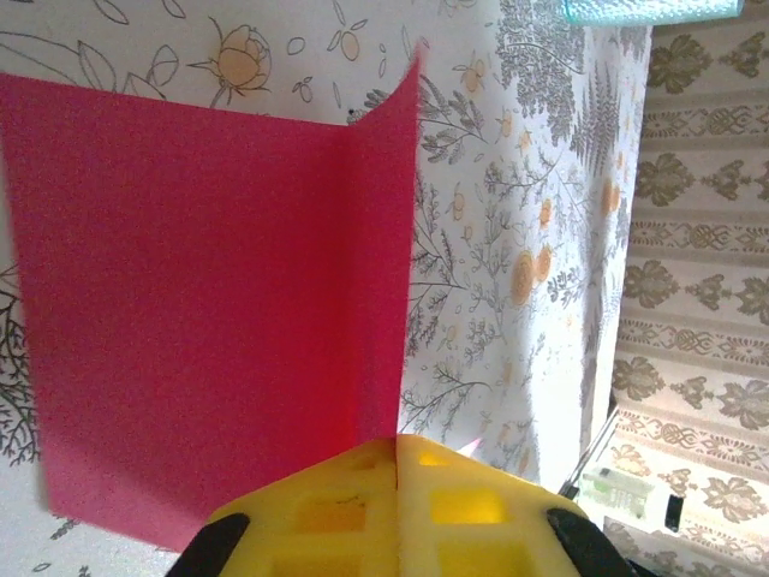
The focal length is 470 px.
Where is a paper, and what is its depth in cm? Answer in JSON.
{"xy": [214, 257], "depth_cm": 12.7}
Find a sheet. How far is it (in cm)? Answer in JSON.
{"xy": [526, 174], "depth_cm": 30.4}
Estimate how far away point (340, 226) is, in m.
0.158
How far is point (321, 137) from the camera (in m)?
0.153
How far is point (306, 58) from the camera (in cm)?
15.0
